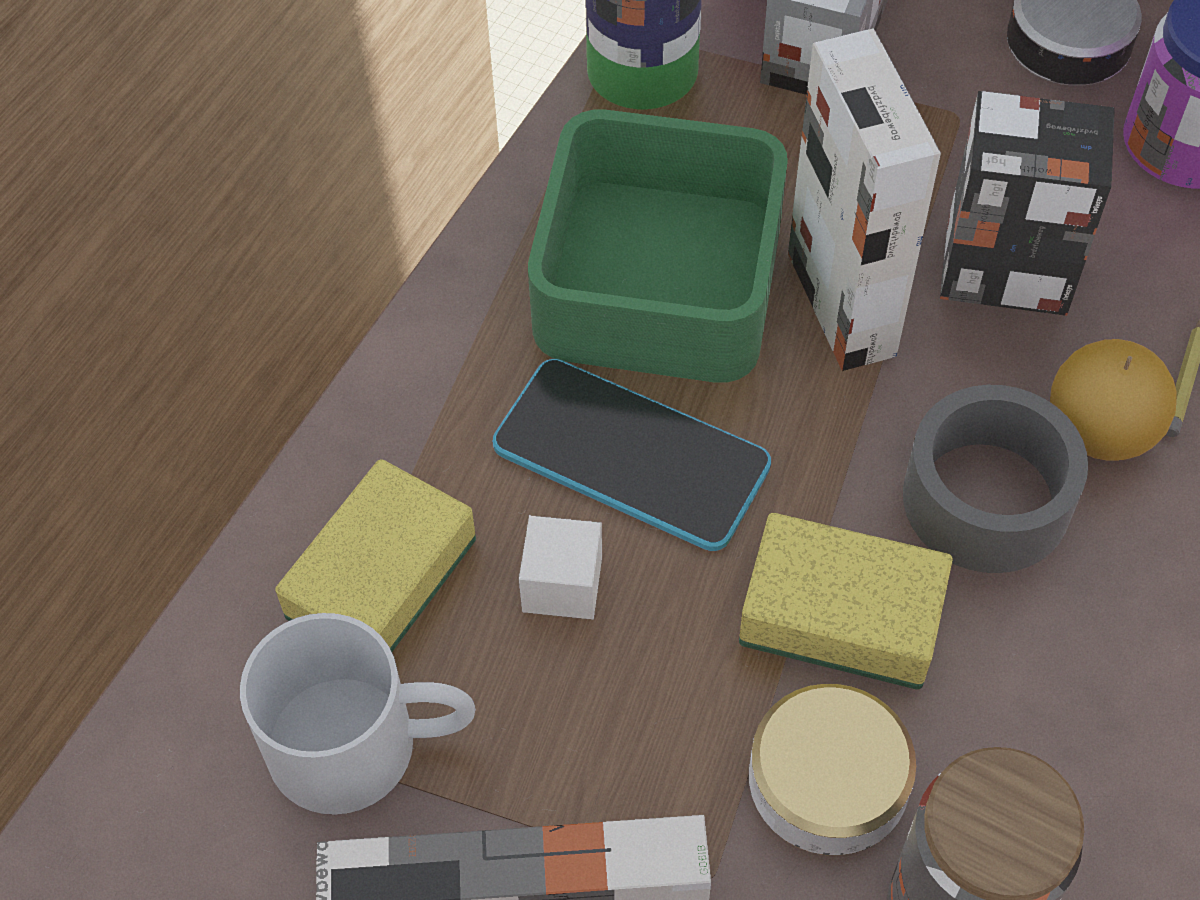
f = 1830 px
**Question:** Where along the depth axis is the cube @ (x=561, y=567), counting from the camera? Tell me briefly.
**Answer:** About 99.7 centimeters.

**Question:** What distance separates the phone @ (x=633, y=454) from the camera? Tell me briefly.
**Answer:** 107.3 centimeters.

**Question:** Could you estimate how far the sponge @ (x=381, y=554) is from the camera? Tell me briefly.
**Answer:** The camera is 100.9 centimeters from the sponge @ (x=381, y=554).

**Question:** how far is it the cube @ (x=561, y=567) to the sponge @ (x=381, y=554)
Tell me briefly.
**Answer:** Estimated: 10.1 centimeters.

